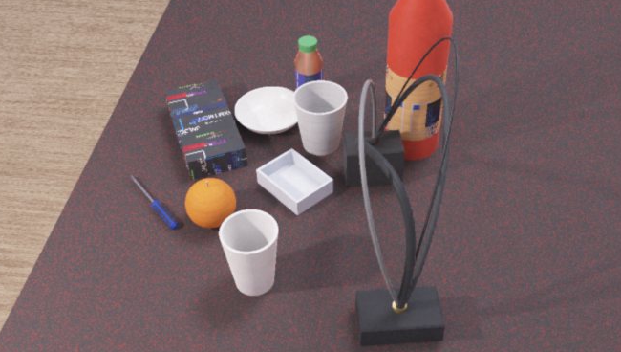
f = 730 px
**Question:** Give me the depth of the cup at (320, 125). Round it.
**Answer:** 111 cm

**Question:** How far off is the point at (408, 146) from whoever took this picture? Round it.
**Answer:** 113 cm

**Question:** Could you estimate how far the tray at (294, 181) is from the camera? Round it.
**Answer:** 112 cm

